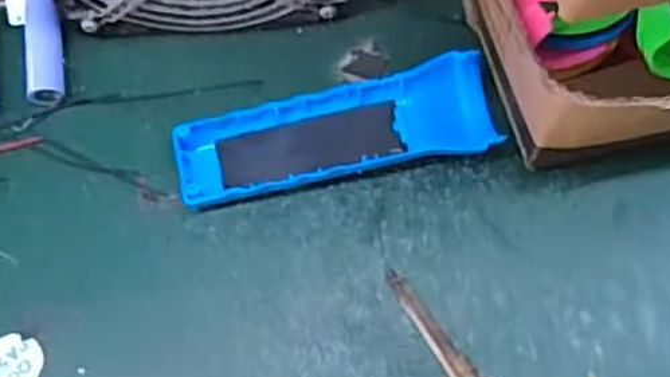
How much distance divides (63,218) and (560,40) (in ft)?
0.841

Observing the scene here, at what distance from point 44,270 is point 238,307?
0.095m

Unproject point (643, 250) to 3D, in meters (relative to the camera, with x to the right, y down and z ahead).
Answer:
(0.148, 0.030, 0.401)

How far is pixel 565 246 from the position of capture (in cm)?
40.2

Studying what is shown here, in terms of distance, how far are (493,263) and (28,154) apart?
0.777 feet

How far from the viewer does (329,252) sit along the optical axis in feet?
1.313

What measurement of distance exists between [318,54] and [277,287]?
0.415ft

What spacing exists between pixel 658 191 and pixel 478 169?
0.090 m

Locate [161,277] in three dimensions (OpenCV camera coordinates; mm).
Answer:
(-83, 42, 397)

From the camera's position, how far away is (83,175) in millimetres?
413

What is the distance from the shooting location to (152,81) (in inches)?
16.96

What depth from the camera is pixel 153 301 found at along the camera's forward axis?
394 mm

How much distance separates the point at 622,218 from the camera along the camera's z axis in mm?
408

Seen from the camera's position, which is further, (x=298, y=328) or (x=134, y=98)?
(x=134, y=98)

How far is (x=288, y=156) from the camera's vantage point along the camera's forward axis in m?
0.415

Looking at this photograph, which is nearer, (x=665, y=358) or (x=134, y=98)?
(x=665, y=358)

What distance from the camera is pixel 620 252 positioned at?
401 mm

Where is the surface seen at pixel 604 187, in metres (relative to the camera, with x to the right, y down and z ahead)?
(0.134, -0.001, 0.414)

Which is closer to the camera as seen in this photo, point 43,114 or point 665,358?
point 665,358

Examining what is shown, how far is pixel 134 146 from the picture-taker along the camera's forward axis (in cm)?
41.9

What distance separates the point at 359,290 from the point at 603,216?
0.125 meters
